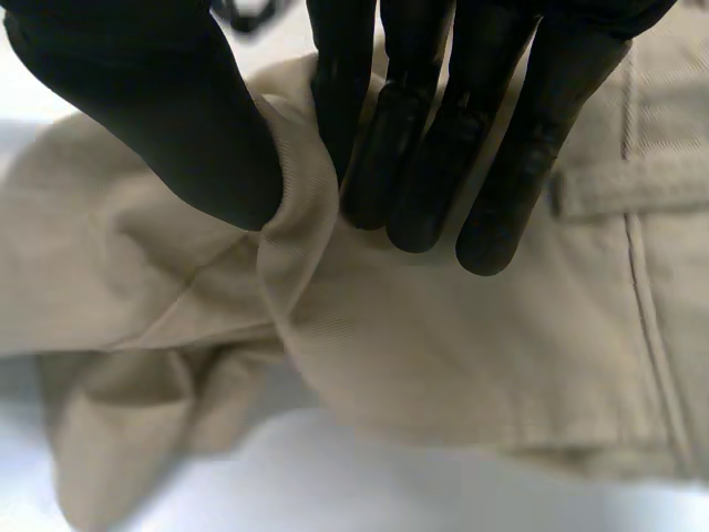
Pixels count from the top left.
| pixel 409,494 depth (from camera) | 25.1 cm |
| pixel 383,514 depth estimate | 24.8 cm |
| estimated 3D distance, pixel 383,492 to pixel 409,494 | 1.5 cm |
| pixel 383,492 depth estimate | 25.2 cm |
